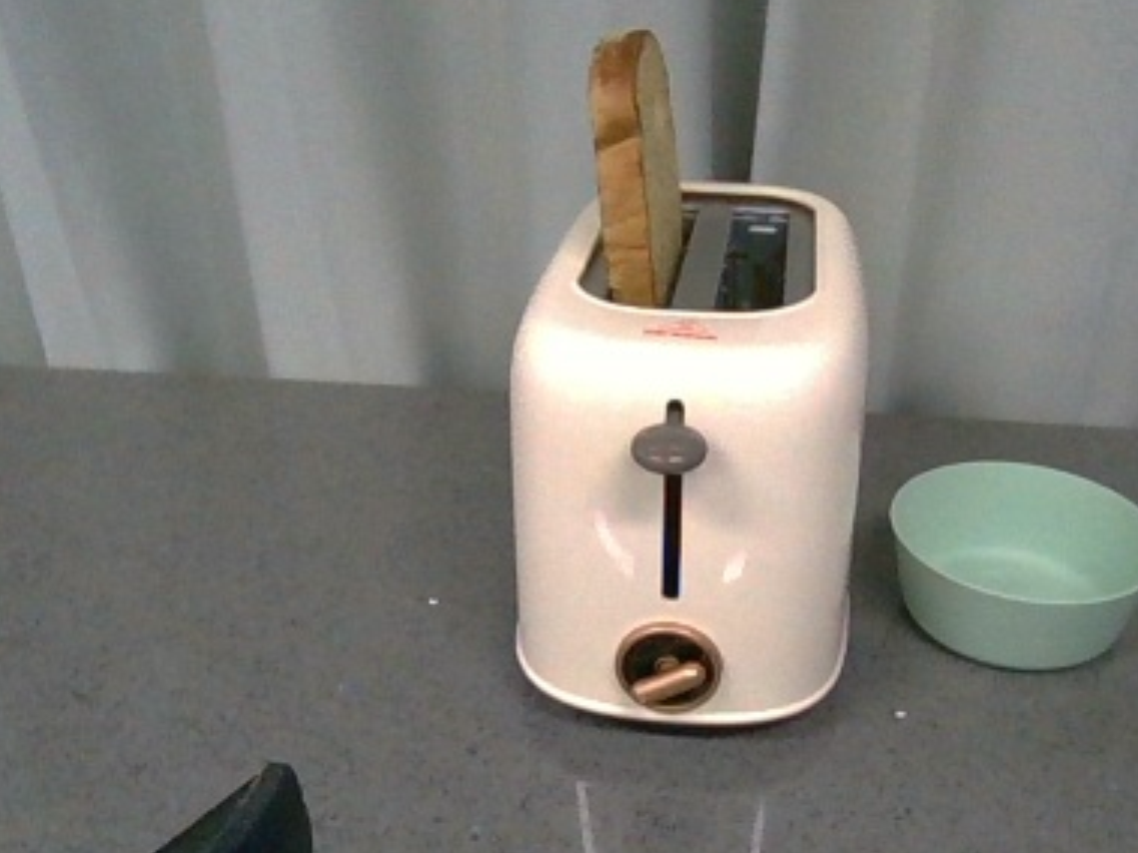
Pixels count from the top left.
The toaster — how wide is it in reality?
Edge to edge, the toaster spans 4.8 in.

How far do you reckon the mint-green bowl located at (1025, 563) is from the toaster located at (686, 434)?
Between the mint-green bowl located at (1025, 563) and the toaster located at (686, 434), the distance is 10.3 in.

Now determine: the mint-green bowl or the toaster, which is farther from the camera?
Of the mint-green bowl and the toaster, the camera is farther from the mint-green bowl.

